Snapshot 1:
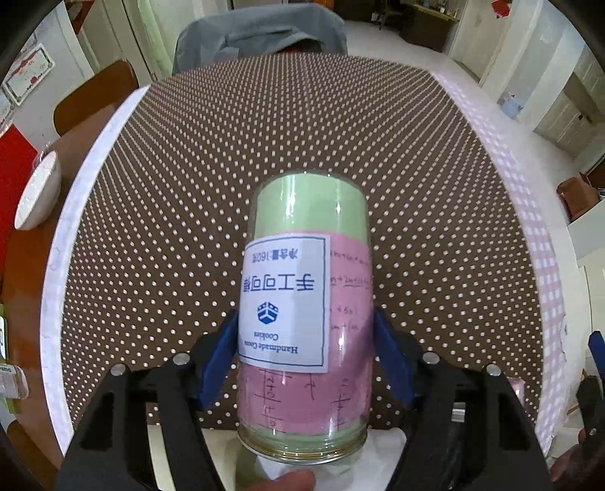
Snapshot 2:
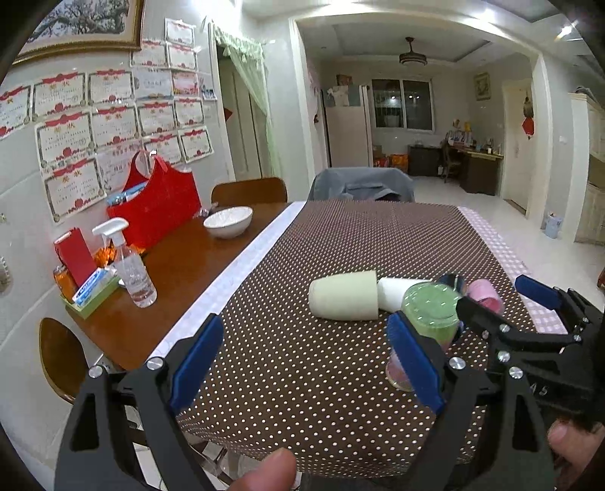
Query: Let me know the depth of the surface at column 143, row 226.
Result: 0.706 m.
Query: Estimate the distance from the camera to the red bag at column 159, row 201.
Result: 0.762 m.
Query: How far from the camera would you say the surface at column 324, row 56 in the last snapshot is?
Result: 3.132 m.
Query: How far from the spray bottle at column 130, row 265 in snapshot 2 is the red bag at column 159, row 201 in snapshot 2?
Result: 0.457 m.
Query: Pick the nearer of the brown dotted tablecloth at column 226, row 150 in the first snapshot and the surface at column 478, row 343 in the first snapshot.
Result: The surface at column 478, row 343 in the first snapshot.
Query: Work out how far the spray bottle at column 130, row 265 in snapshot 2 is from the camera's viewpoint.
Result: 0.410 m.
